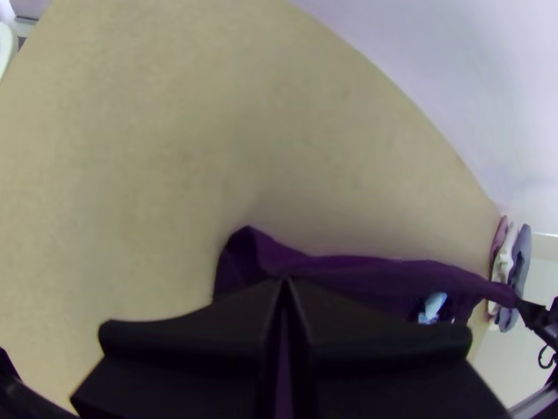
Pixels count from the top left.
(1) Relative to the camera, is the spot at pixel (x=244, y=188) nearer than the spot at pixel (x=465, y=154)? Return a boolean.
Solution: True
(2) Does the camera see the spot at pixel (x=432, y=223) from a shorter distance than the spot at pixel (x=120, y=233)? Return a boolean.
Solution: False
(3) Of the spot at pixel (x=192, y=230) and the spot at pixel (x=458, y=188), which has the smaller depth?
Solution: The spot at pixel (x=192, y=230)
(4) How far is the spot at pixel (x=98, y=244) from me, looking through this camera?
Solution: 165 mm
